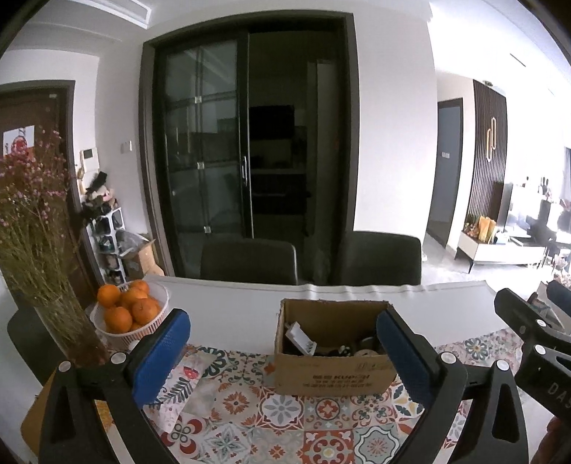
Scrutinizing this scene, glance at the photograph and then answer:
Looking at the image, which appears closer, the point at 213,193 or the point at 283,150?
the point at 213,193

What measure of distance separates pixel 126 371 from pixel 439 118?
412.5cm

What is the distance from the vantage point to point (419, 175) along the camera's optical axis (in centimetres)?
135.8

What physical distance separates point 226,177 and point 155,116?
80.1cm

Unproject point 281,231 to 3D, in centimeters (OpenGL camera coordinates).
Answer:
(-4.5, 0.8, -252.9)

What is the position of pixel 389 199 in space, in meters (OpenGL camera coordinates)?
(0.712, 0.233, -1.440)

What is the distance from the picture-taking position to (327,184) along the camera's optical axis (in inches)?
64.89

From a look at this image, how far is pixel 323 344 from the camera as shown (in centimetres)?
48.9

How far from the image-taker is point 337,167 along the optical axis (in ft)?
5.230

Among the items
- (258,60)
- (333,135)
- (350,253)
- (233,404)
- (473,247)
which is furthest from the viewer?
(473,247)

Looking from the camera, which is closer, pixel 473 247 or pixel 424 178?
pixel 424 178

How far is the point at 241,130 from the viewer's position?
142.8 centimetres

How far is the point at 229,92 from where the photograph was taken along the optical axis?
1335 millimetres

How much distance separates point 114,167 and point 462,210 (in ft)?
12.330

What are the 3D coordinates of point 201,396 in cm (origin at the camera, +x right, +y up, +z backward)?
(-17.7, -34.0, -35.6)

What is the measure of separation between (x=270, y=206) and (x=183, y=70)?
5.022ft

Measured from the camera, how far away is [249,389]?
0.387 m

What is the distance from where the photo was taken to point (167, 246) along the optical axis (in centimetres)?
177.6

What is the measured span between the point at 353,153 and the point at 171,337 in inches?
57.16

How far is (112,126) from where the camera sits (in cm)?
131.6

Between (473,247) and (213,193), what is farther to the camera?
(473,247)

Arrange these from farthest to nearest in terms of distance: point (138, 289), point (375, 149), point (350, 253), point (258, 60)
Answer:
point (258, 60) > point (375, 149) > point (350, 253) > point (138, 289)

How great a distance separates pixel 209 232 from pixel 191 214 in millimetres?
212
